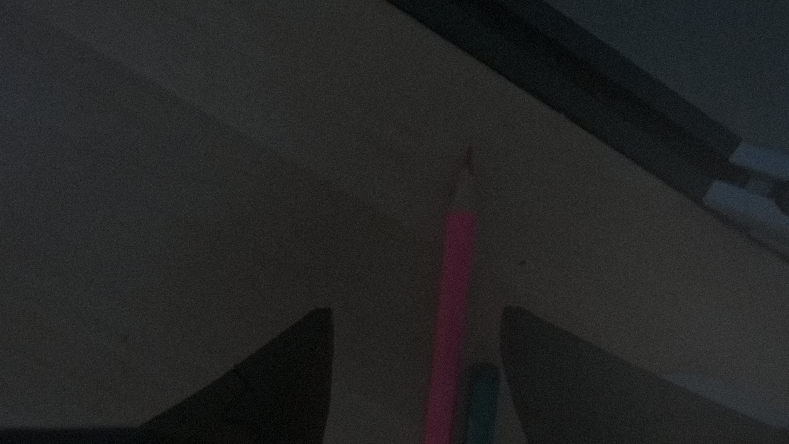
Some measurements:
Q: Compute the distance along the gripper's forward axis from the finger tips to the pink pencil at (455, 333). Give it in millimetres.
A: 16 millimetres
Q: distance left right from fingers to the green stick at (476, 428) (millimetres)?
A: right 18 millimetres
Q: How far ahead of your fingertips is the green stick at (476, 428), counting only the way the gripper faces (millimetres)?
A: 11 millimetres
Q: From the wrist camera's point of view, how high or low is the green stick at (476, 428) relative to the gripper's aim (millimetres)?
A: down 37 millimetres
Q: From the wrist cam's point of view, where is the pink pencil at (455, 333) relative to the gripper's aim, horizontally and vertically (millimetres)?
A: right 11 millimetres / down 10 millimetres
